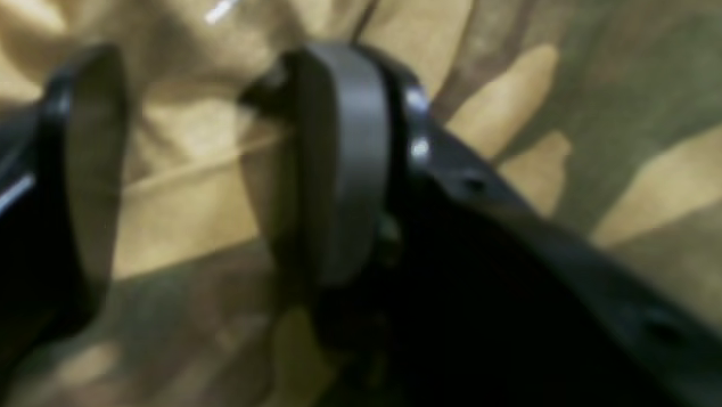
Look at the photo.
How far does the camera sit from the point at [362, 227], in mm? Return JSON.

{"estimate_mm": 92}

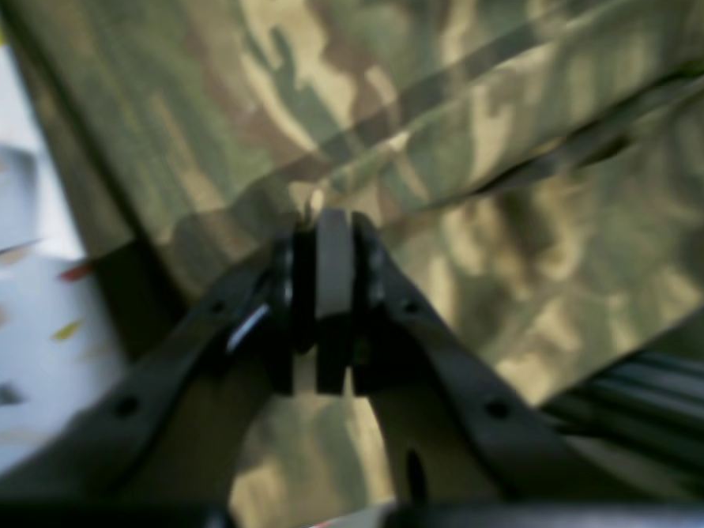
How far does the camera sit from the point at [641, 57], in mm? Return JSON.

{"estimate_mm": 217}

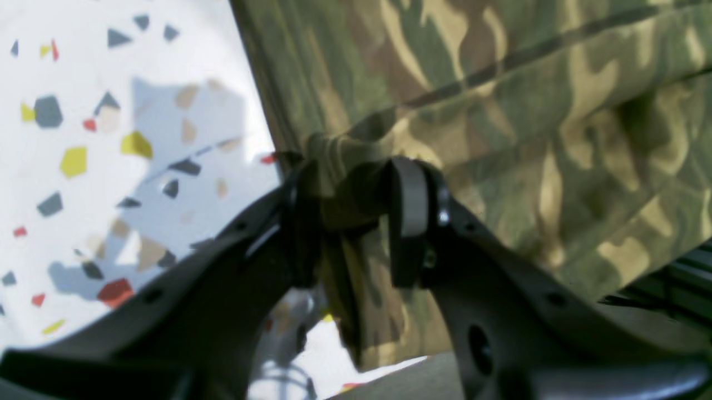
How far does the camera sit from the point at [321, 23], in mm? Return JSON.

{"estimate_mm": 131}

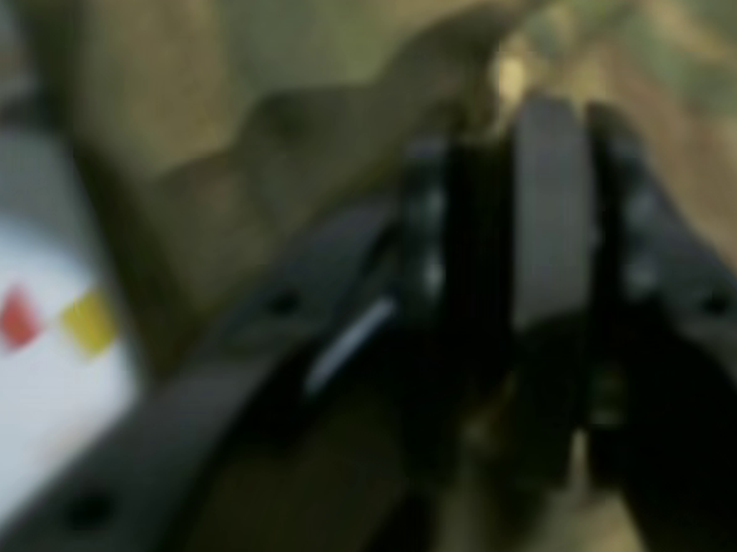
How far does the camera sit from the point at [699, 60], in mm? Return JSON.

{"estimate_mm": 130}

